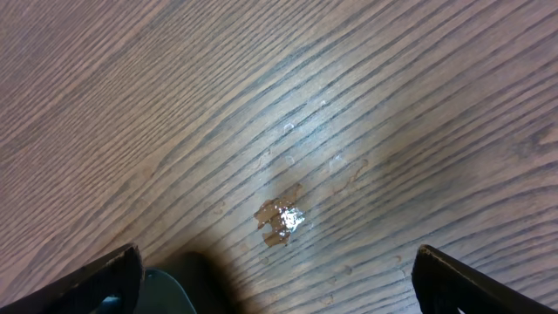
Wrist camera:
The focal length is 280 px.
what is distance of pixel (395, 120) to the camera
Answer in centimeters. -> About 16.9 centimetres
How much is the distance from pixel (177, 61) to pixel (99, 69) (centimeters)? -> About 6.9 centimetres
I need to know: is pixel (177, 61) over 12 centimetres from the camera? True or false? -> True
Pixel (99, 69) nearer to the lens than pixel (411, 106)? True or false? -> False
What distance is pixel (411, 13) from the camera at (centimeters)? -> About 16.3 centimetres
